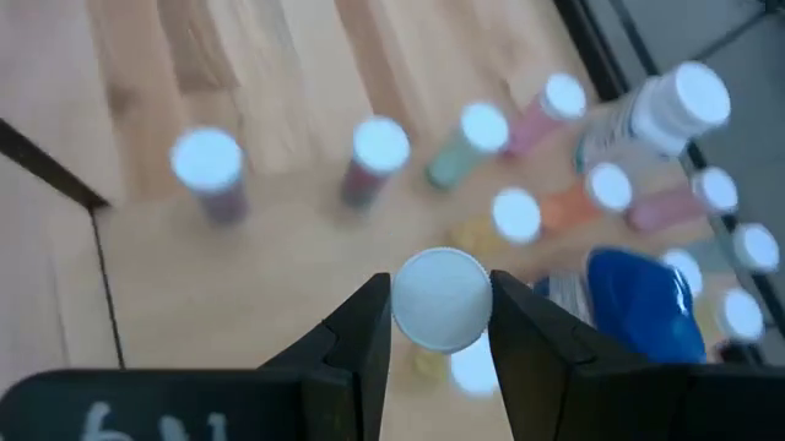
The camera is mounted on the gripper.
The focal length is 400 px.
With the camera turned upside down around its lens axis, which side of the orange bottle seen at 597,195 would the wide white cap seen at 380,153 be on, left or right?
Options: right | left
right

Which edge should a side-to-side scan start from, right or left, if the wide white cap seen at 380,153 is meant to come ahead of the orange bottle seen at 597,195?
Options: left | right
left

